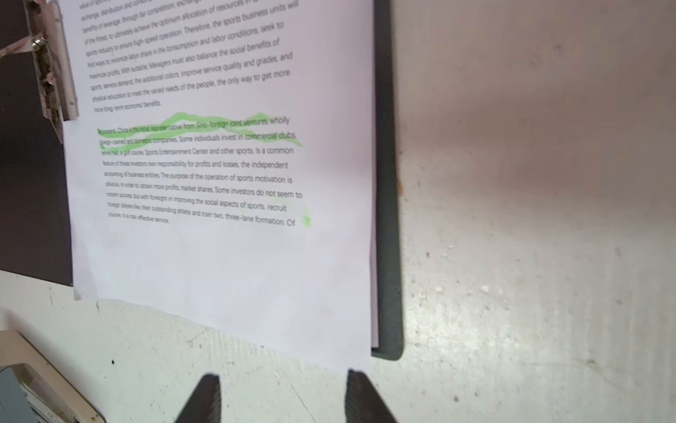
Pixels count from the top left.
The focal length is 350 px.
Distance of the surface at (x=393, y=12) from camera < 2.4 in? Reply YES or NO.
NO
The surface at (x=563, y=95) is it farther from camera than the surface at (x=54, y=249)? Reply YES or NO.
NO
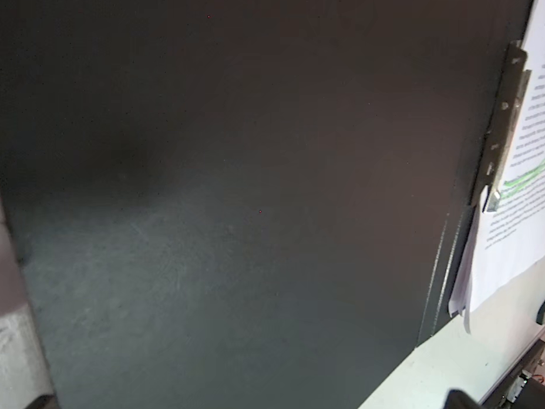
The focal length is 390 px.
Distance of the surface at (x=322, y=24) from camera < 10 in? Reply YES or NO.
YES
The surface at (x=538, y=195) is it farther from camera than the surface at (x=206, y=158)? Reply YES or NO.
YES
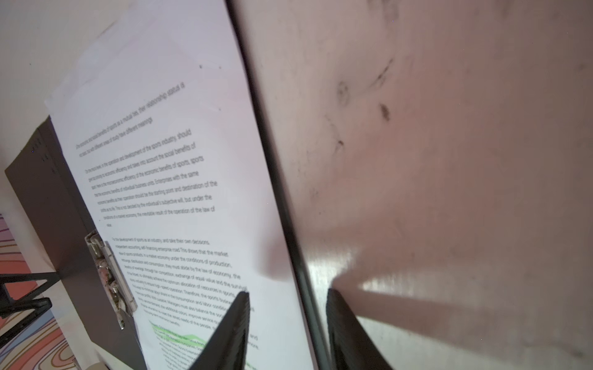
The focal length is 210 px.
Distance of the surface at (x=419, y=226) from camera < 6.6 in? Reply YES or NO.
YES
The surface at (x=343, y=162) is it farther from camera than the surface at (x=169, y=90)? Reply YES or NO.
NO
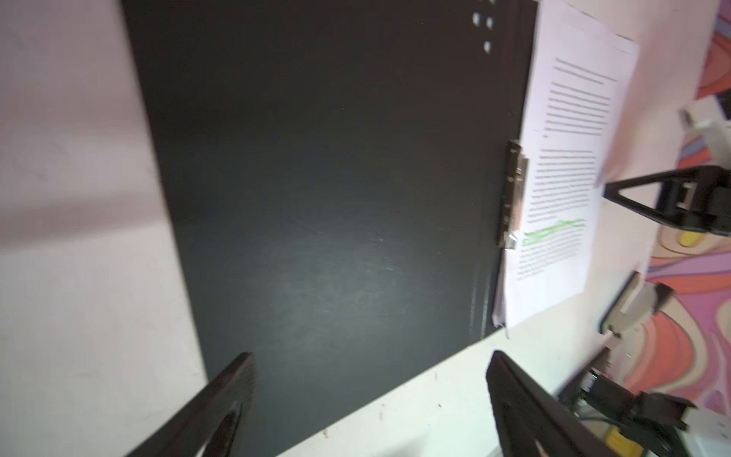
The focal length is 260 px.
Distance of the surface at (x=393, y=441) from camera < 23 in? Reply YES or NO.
YES
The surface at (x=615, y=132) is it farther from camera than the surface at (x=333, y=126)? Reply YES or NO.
YES
